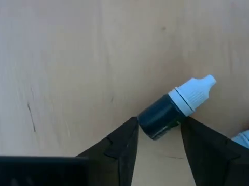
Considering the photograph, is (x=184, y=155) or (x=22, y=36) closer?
(x=184, y=155)

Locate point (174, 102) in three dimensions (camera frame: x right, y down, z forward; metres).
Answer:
(0.025, 0.005, 0.082)

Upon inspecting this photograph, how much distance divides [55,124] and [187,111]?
0.09 meters

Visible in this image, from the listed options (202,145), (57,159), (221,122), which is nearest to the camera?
(57,159)

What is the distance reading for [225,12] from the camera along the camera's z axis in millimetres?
89

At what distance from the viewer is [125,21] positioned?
102 mm

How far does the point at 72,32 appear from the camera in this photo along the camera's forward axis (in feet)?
0.36

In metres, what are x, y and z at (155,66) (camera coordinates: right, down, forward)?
(0.019, -0.016, 0.100)

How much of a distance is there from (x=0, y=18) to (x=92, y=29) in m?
0.07

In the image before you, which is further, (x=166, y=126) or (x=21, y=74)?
(x=21, y=74)

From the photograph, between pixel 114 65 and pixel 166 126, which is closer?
pixel 166 126

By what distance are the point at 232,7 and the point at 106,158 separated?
0.330 feet

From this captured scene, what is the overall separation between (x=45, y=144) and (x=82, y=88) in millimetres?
47

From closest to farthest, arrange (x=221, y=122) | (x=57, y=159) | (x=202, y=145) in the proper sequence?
(x=57, y=159) → (x=202, y=145) → (x=221, y=122)

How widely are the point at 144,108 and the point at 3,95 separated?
0.10 m

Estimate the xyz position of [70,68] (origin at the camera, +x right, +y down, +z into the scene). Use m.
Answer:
(-0.034, -0.016, 0.113)

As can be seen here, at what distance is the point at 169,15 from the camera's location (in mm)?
96

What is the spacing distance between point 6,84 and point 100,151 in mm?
99

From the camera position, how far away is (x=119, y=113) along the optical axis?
10.6 cm

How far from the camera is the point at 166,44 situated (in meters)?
0.10

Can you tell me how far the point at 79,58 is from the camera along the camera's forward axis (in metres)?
0.11

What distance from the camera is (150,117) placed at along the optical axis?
0.09 m

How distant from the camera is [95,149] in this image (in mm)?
65
